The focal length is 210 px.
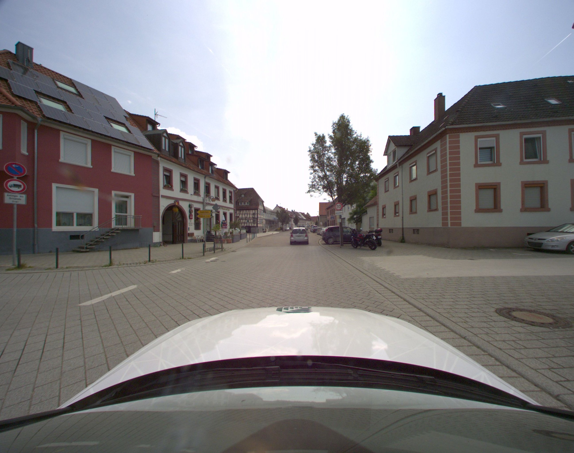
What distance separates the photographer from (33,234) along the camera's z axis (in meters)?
12.0

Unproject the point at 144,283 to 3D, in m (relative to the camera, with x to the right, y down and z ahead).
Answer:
(-4.17, 1.63, 6.10)

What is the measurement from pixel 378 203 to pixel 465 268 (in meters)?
19.0

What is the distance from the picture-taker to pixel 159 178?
1858 centimetres

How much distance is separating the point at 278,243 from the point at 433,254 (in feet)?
45.4

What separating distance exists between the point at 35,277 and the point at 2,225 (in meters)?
8.41

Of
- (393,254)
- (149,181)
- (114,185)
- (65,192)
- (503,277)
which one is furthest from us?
(149,181)

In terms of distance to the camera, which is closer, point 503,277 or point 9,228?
point 503,277

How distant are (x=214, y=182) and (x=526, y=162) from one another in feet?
93.0

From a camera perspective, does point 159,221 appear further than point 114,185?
Yes

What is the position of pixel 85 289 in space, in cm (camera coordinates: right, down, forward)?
(-529, 163, 554)

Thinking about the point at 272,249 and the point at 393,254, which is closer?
the point at 393,254

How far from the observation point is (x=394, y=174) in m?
20.7

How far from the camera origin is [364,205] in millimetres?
33019

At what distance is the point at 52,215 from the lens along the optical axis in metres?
12.8

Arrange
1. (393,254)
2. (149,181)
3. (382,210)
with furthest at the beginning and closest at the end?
(382,210) → (149,181) → (393,254)

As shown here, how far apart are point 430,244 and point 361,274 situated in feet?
35.3

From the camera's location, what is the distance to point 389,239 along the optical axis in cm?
2208

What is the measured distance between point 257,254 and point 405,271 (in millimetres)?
8230

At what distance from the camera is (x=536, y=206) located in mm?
12151

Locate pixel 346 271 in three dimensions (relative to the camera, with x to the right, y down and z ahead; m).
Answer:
(1.89, 1.57, 7.32)

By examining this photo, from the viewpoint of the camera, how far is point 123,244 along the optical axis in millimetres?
15071

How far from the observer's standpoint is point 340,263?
9.04 m
